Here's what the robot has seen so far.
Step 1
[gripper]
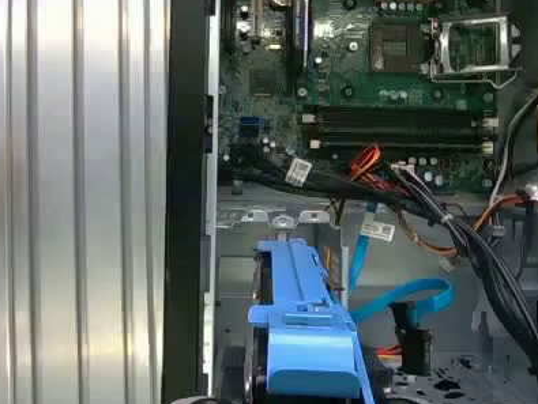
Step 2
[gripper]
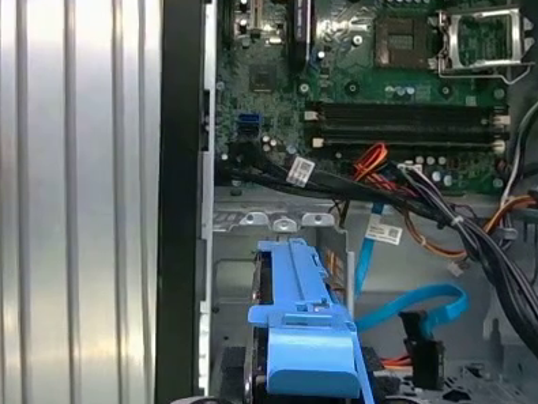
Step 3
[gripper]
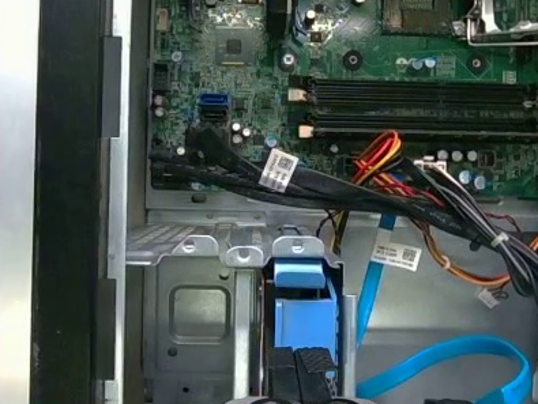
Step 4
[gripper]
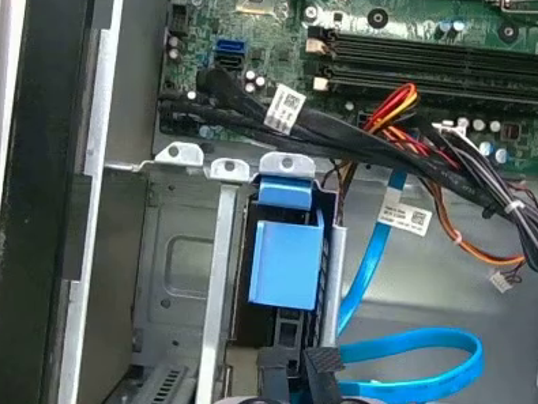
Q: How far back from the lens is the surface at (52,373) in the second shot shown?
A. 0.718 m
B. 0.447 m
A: B
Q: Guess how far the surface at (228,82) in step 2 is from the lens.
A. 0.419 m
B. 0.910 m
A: A
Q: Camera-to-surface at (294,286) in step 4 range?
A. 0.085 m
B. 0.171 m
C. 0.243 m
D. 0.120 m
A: B
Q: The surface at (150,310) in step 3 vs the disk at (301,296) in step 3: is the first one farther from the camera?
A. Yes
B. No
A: A
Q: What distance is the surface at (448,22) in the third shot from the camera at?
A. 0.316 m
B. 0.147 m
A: A
